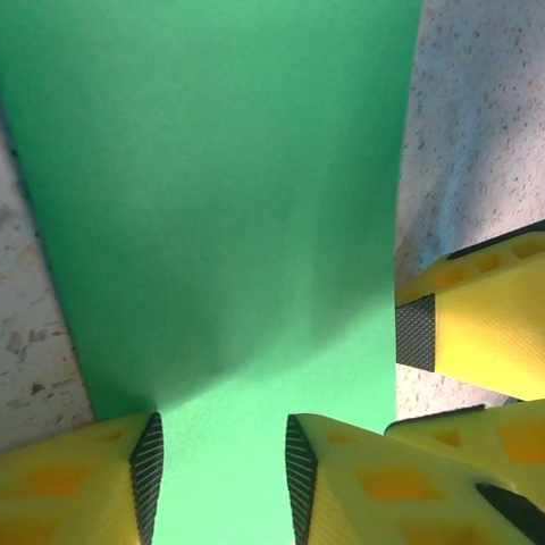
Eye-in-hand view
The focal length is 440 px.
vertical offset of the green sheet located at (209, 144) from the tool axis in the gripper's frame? Up: 5.7 cm
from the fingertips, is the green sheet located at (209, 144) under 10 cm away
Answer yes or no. Yes
